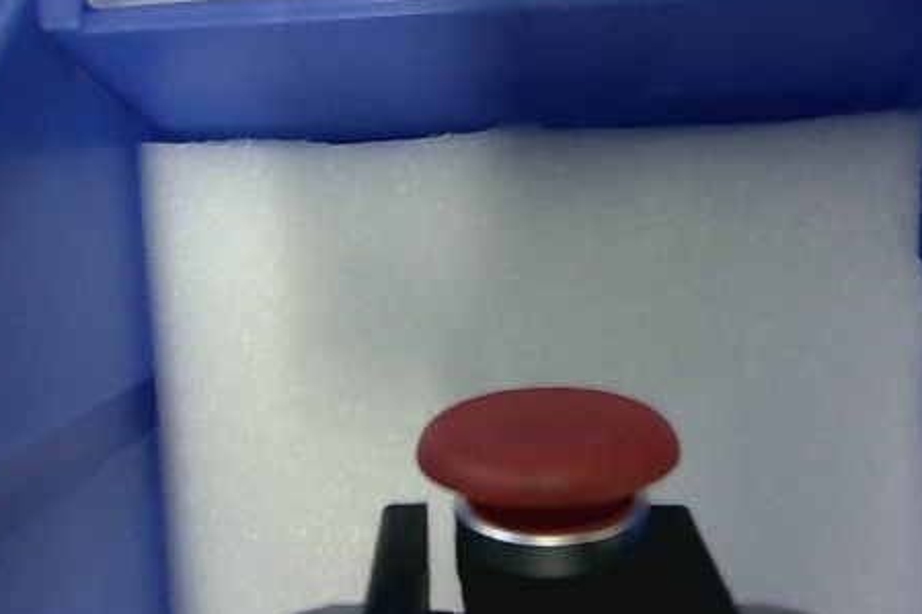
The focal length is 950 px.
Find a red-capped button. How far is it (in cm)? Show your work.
Pixel: (555, 461)
Edge pixels: (419, 461), (676, 461)
Size in pixels = 676 - 419 = 257 px
Actual size ~ 4.0 cm
Distance = focal length * actual size / size in pixels = 950 * 4.0 / 257 = 14.8 cm
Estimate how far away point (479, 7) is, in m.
0.171
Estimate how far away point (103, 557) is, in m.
0.189
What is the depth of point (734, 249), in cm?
20.7
